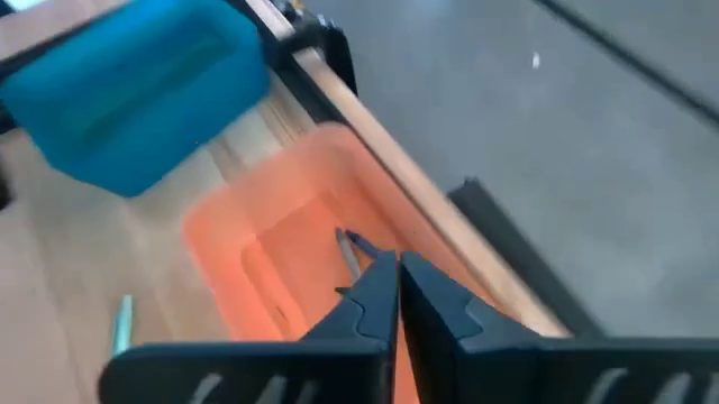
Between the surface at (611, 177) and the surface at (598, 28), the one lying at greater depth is the surface at (598, 28).
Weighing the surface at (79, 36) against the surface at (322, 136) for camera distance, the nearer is the surface at (322, 136).
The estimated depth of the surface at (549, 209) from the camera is 1.21 m.
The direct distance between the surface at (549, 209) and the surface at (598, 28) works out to 0.89 m.
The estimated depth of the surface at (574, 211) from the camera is 1.20 m.
